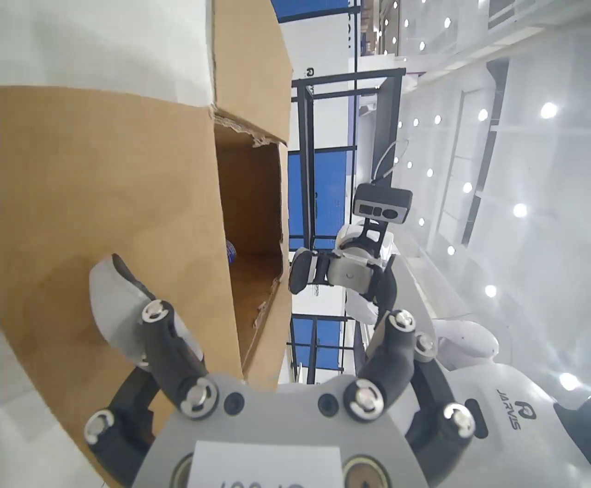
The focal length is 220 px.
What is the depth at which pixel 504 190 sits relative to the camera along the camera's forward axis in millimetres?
3673

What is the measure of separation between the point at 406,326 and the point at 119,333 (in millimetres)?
99

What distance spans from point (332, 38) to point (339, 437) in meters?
3.272

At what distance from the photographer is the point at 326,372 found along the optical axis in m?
4.475

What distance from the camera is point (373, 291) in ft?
0.899

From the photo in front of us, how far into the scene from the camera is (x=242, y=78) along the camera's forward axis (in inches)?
6.51

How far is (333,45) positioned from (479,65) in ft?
11.474

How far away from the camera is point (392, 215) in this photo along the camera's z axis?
0.892 feet

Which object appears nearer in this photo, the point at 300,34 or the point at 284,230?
the point at 284,230

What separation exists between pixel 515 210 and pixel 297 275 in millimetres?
5187

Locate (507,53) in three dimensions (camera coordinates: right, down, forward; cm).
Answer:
(368.2, -317.7, 309.2)

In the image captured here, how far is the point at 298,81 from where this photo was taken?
760 mm

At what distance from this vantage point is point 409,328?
0.077 metres

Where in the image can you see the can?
(231, 251)

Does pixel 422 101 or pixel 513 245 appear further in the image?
pixel 422 101

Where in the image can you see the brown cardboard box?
(115, 184)

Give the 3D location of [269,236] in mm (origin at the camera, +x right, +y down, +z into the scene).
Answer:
(-23, -21, 400)

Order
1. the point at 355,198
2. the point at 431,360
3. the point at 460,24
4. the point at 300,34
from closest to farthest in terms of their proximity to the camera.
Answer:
1. the point at 431,360
2. the point at 355,198
3. the point at 300,34
4. the point at 460,24

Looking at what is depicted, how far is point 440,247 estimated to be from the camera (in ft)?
16.563
